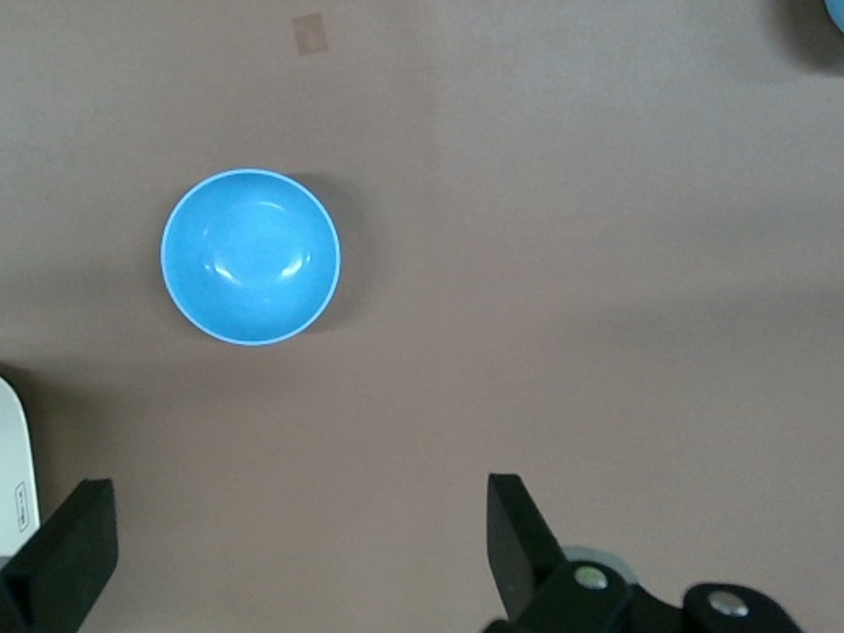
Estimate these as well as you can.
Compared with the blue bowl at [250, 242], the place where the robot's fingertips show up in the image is lower.
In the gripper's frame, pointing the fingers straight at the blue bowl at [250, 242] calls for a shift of 6.7 centimetres to the left and 3.8 centimetres up.
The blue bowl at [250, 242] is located 36.3 centimetres from the end effector's fingertips.
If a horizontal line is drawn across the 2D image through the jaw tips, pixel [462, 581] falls below it.
